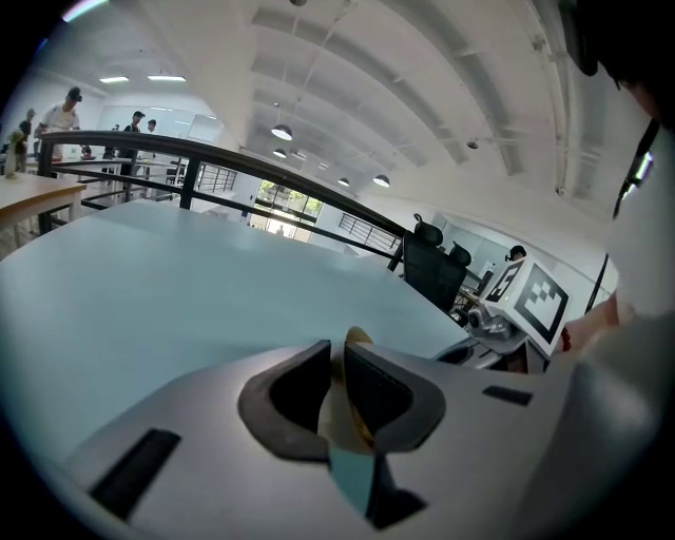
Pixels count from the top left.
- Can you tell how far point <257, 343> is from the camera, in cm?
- About 17.6 centimetres.
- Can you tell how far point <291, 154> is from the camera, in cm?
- About 521.3 centimetres.
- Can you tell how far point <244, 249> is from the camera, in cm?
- About 37.7 centimetres.
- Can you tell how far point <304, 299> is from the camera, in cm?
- About 30.7 centimetres.
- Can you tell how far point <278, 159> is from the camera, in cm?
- About 546.8 centimetres.
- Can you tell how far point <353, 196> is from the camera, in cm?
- About 656.1 centimetres.
